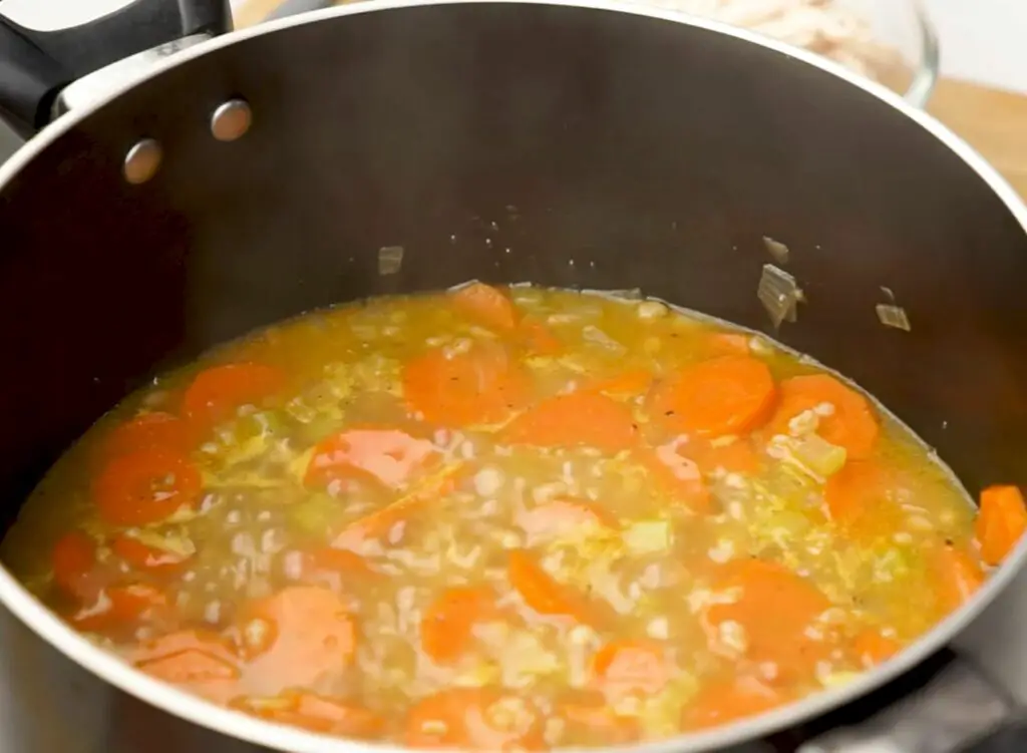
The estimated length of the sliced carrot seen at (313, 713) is 3 cm.
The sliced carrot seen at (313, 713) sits 39 cm from the camera.
